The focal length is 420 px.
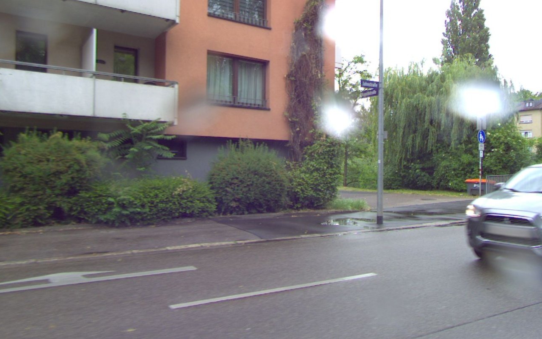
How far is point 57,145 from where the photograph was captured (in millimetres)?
9404

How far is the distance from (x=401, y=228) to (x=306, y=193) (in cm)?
602

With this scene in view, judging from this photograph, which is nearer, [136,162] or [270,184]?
[136,162]

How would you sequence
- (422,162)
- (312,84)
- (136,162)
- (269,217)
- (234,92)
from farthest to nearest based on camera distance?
1. (422,162)
2. (312,84)
3. (234,92)
4. (269,217)
5. (136,162)

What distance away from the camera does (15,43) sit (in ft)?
37.1

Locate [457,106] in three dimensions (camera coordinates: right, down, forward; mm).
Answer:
(10257, -3356, 22799)

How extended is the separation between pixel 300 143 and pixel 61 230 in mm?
8761

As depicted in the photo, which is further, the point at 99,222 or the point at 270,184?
the point at 270,184

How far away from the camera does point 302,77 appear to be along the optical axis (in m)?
14.8

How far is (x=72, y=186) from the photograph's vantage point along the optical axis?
9.91 meters

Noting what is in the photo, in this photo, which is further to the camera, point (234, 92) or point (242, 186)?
point (234, 92)

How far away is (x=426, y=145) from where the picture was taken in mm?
23738

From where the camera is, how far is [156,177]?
11.2 meters

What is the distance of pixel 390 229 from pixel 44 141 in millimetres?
8205

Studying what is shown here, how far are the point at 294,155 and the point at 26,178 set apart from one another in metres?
8.71

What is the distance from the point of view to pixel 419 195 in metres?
19.2

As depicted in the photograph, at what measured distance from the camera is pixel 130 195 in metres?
10.3

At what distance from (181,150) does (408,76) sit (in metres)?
17.3

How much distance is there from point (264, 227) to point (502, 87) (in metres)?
17.9

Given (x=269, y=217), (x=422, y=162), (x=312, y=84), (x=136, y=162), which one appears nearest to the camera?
(x=136, y=162)

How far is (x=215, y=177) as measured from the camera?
1176cm

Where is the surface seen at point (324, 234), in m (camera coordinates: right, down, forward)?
(1.71, 2.01, 13.44)

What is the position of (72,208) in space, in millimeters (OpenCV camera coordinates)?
(-4657, 873, 9795)
